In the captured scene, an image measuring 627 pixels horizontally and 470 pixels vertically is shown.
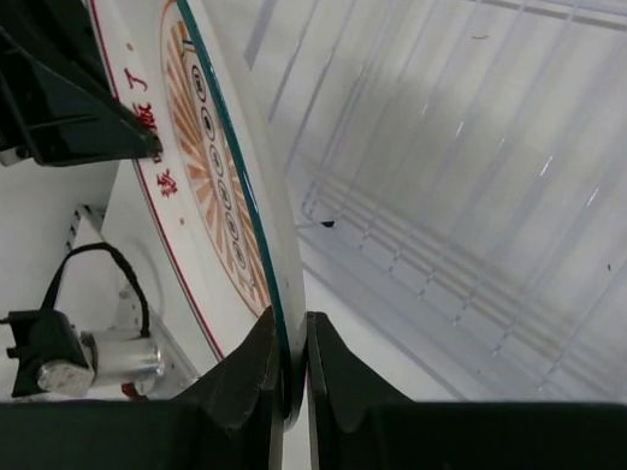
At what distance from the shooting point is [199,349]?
20.42 inches

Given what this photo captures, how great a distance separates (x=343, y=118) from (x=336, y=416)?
0.356 meters

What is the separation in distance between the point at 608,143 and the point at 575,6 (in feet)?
0.283

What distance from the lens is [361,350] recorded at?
1.205ft

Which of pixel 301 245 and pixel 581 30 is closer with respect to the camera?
pixel 581 30

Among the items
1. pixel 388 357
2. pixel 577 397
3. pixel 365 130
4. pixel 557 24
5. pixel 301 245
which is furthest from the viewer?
pixel 301 245

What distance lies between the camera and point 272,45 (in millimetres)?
472

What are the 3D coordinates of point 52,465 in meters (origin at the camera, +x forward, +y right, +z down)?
(0.030, -0.018, 0.015)

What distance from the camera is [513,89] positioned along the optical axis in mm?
306

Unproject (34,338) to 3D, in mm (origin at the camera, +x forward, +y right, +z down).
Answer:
(466, -284, 105)

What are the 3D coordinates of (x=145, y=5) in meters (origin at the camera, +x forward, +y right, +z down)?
(0.184, -0.065, -0.089)

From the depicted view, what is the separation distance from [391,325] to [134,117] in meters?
0.225

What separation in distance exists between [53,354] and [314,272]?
0.285 metres

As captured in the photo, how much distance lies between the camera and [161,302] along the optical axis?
58.2 centimetres

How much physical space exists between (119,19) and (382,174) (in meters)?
0.220

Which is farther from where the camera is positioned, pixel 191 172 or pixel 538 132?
pixel 538 132

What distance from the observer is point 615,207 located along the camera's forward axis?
26.1 cm

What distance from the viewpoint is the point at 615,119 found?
265mm

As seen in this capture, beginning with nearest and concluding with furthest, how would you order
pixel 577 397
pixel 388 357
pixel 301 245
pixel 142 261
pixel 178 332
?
1. pixel 577 397
2. pixel 388 357
3. pixel 301 245
4. pixel 178 332
5. pixel 142 261

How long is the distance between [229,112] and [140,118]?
157mm

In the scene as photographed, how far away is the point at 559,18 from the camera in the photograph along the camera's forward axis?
291mm

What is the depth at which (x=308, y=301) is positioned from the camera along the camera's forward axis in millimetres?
409
